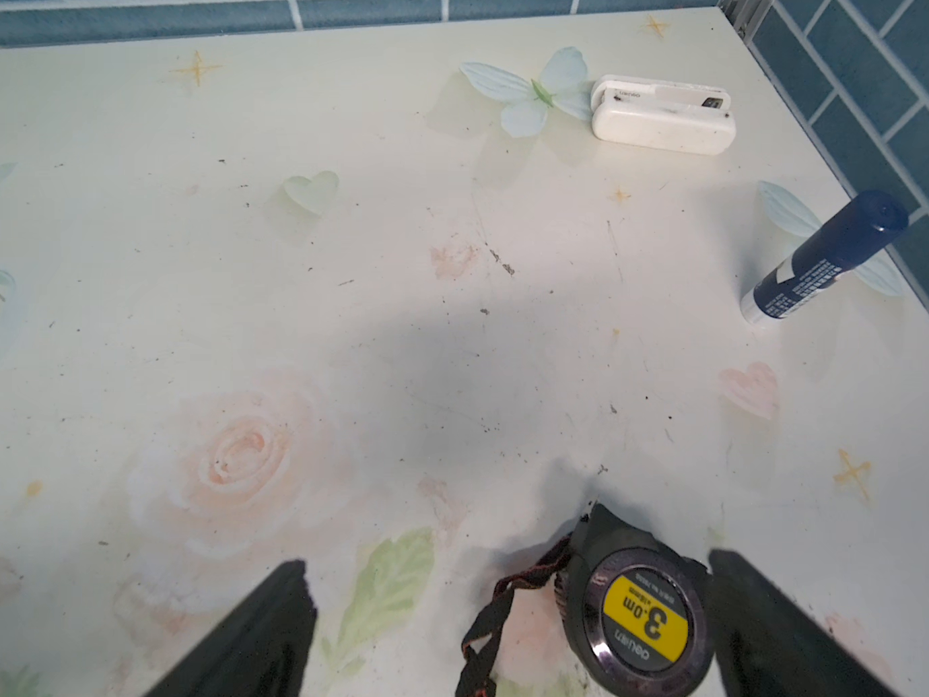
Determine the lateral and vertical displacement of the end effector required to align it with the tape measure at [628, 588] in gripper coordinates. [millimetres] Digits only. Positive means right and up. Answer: (52, -88)
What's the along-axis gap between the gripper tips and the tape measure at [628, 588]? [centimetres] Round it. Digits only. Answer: 6
